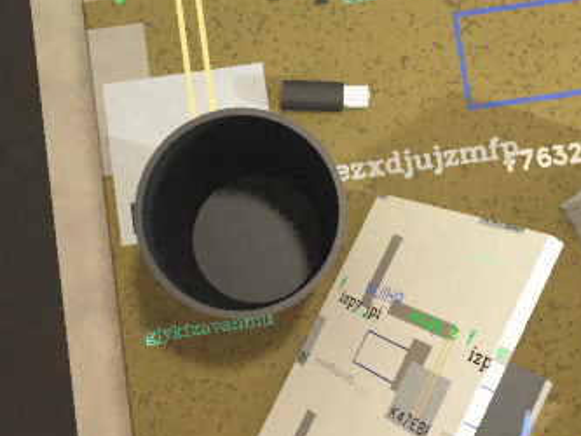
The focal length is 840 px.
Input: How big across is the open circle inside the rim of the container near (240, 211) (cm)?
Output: 8.3
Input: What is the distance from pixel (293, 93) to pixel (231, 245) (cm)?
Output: 9.8
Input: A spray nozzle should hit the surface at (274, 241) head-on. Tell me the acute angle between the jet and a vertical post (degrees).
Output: 0
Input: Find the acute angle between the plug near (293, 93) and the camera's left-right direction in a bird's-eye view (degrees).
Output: 2
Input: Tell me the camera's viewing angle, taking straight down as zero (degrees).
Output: 6
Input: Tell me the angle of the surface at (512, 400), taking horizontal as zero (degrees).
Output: 0
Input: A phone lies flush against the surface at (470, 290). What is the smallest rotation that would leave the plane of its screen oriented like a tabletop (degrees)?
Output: 55
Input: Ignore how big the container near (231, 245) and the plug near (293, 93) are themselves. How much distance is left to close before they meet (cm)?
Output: 3.9
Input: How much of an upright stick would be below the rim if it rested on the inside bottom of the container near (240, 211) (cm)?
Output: 14.6
